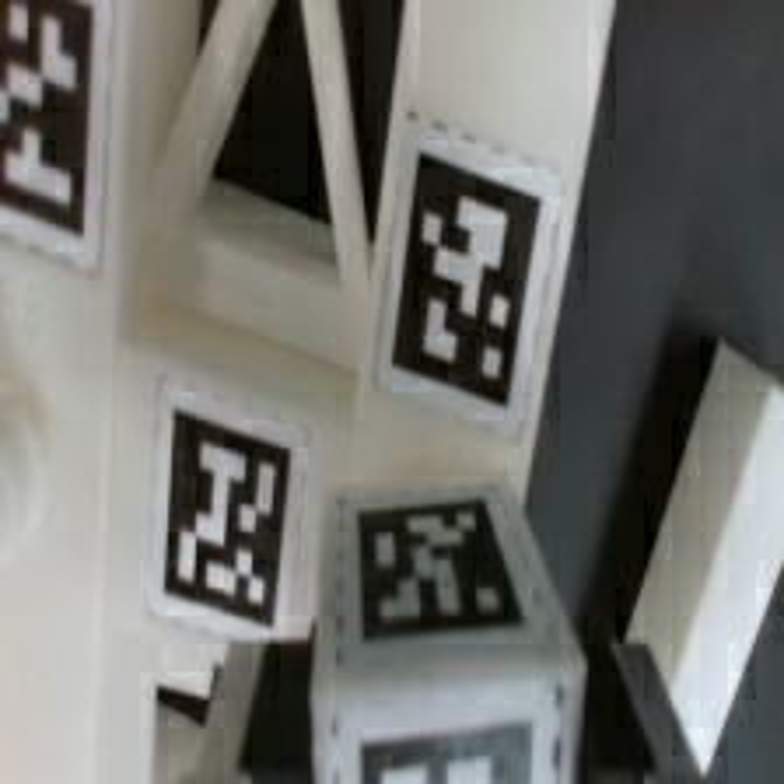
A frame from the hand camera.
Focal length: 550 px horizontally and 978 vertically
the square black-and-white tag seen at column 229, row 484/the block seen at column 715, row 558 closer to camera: the square black-and-white tag
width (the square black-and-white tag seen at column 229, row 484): 2.5 cm
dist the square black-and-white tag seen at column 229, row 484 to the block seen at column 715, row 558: 15.5 cm
